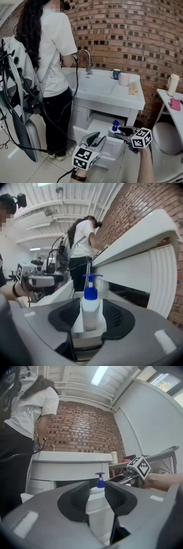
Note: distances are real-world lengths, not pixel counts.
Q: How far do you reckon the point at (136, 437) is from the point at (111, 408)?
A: 132.5 cm
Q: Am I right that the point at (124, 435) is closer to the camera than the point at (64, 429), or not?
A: nope
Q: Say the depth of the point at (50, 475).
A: 24.2 cm
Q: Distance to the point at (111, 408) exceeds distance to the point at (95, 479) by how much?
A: 96.9 cm
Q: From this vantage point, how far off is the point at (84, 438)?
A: 87.1 cm
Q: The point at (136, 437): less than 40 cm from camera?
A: nope
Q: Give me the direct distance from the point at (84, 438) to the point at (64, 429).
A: 37.5 cm
